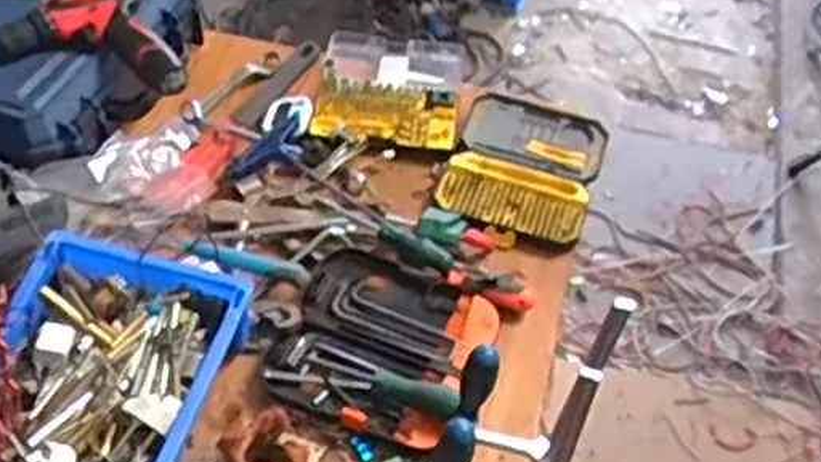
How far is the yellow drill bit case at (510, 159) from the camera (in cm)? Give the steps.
Edge pixels: (447, 163), (588, 209)
Real size ≈ 19.2 cm
Size in the image = √((588 − 447)² + (209 − 163)²) = 148 px
Focal length ≈ 930 px
Distance = focal length × real size ÷ size in the image = 930 × 19.2 ÷ 148 = 120.6 cm
